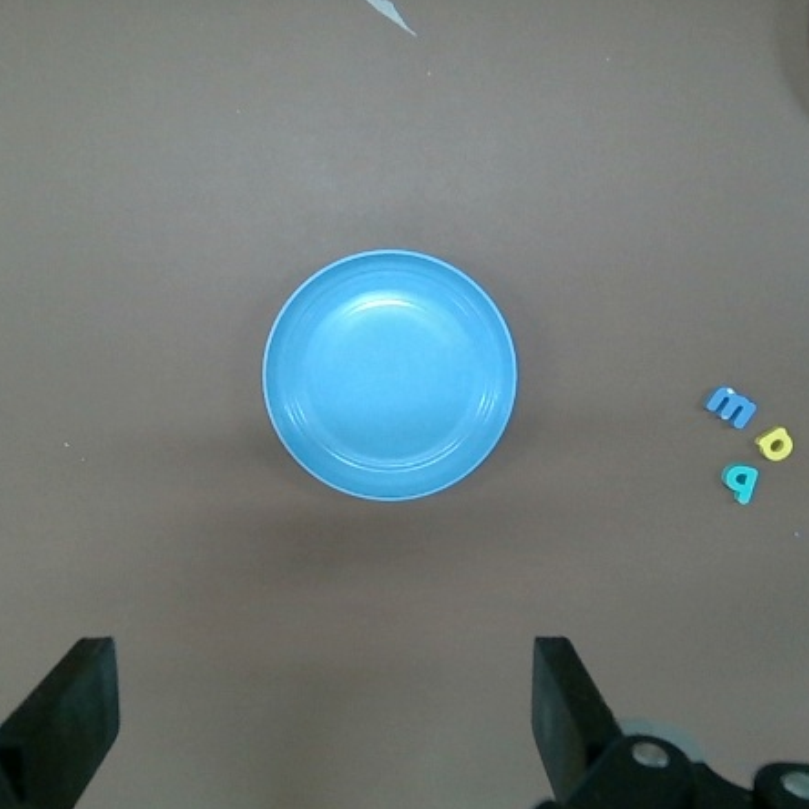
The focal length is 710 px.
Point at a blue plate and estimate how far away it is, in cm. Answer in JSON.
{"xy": [389, 379], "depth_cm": 56.5}
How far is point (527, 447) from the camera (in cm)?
58.1
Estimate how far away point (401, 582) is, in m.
0.598
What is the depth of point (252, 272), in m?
0.561
